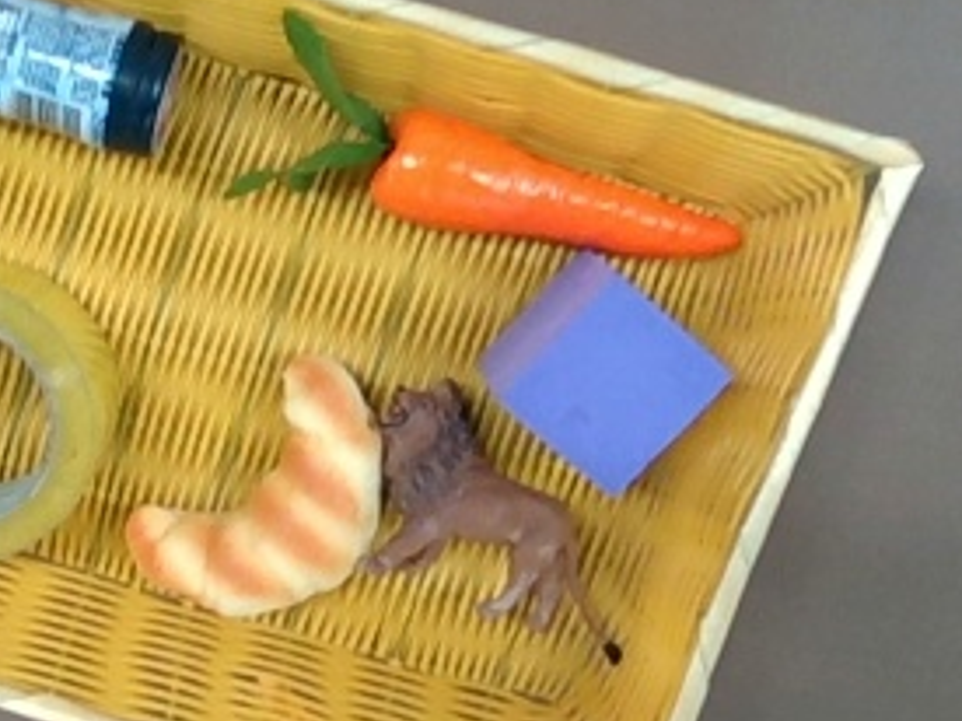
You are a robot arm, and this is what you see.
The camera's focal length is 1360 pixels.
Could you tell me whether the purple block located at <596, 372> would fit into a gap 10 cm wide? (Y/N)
Y
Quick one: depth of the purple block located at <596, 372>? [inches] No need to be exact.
approx. 19 in
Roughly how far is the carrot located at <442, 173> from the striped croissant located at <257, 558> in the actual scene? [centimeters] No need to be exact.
approx. 16 cm
